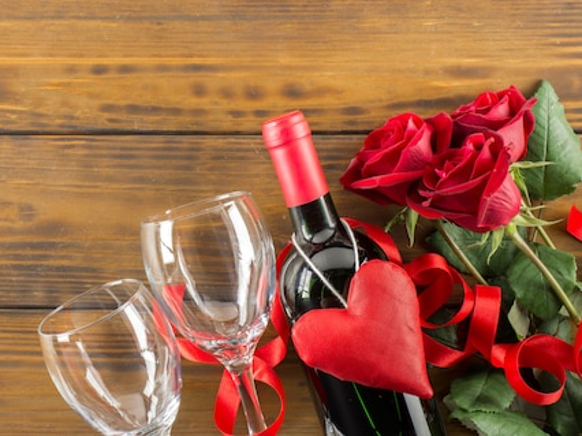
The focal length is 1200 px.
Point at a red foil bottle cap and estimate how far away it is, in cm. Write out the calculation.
Position in the image: (294, 159)
Opposite edges: (282, 115), (309, 201)
Span in pixels = √((309 - 282)² + (201 - 115)²) = 90 px
Actual span ≈ 7.4 cm
Distance = focal length · actual span / span in pixels = 1200 · 7.4 / 90 = 98.7 cm
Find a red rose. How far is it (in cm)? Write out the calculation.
Position in the image: (469, 185)
Opposite edges: (407, 204), (508, 172)
Span in pixels = √((508 - 407)² + (204 - 172)²) = 106 px
Actual span ≈ 8.8 cm
Distance = focal length · actual span / span in pixels = 1200 · 8.8 / 106 = 99.6 cm
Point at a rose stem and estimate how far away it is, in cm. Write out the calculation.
Position in the image: (544, 272)
Opposite edges: (508, 226), (579, 320)
Span in pixels = √((579 - 508)² + (320 - 226)²) = 118 px
Actual span ≈ 10.3 cm
Distance = focal length · actual span / span in pixels = 1200 · 10.3 / 118 = 104.7 cm
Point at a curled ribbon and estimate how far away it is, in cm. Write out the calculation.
Position in the image: (437, 354)
Opposite edges: (183, 357), (579, 332)
Span in pixels = √((579 - 183)² + (357 - 332)²) = 397 px
Actual span ≈ 35.2 cm
Distance = focal length · actual span / span in pixels = 1200 · 35.2 / 397 = 106.4 cm
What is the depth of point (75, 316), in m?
1.02
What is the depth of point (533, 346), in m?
1.04
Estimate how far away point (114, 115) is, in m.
1.16
